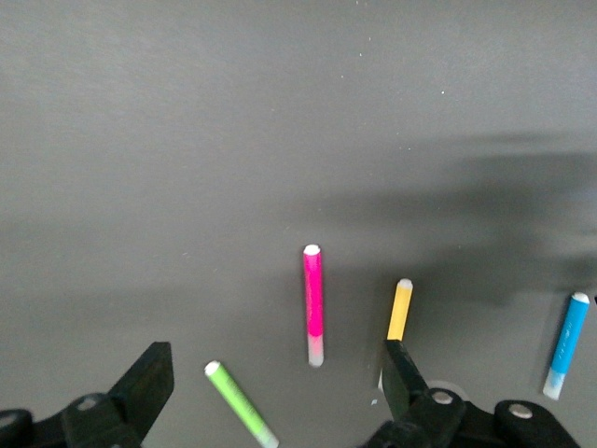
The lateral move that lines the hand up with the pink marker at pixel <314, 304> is 2 centimeters right.
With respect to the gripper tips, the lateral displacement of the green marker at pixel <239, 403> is 6 centimeters left.
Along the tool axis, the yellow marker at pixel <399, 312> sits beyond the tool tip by 20 centimeters.
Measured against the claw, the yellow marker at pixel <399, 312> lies right.
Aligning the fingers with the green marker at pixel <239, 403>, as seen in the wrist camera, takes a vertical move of 15 centimeters down.
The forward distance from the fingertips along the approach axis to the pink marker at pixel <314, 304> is 20 centimeters.
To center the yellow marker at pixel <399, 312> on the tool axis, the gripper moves 11 centimeters right and 4 centimeters down.
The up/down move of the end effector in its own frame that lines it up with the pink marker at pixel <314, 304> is 3 centimeters down.
